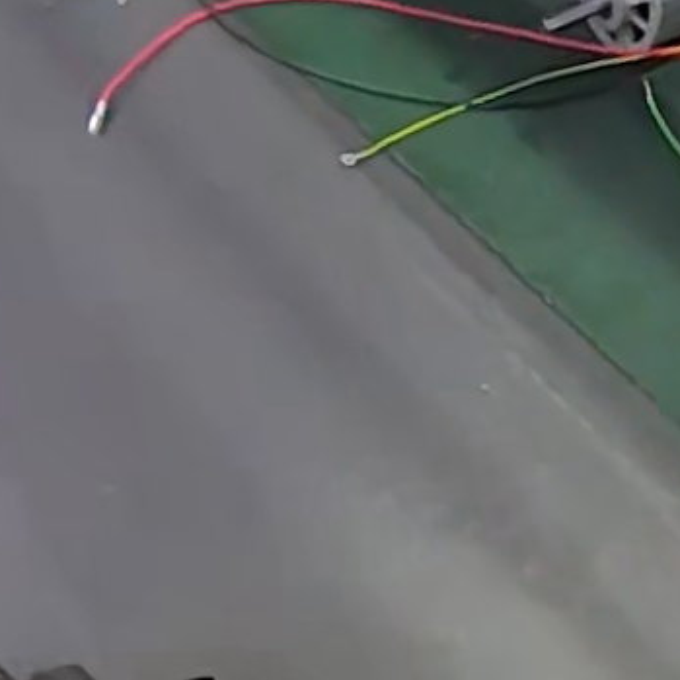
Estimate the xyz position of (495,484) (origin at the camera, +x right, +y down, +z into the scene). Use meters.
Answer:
(0.078, 0.072, 0.542)

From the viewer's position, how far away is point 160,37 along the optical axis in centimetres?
72.5

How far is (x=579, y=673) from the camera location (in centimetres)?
47.6

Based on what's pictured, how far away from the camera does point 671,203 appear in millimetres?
624

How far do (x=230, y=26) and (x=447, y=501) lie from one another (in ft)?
1.209

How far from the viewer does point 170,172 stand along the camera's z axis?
665mm

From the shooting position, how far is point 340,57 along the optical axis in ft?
2.348

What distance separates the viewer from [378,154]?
2.178 ft

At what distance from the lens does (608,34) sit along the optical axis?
0.700m

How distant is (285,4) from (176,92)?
10.6 centimetres

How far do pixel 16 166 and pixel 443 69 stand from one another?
26.9 cm

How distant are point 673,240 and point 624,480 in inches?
6.00

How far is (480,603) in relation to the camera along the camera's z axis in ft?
1.634

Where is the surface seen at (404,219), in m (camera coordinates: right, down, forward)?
(0.039, -0.071, 0.638)

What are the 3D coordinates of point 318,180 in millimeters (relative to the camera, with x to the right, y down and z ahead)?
(-12, -96, 659)

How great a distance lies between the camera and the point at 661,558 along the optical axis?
50.3 centimetres

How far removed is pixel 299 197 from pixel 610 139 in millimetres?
195
